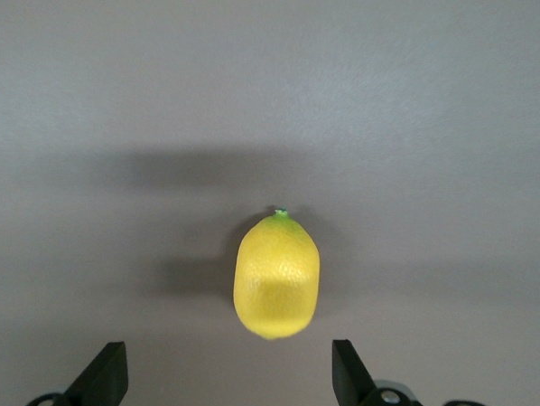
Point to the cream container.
I can't spot any cream container.
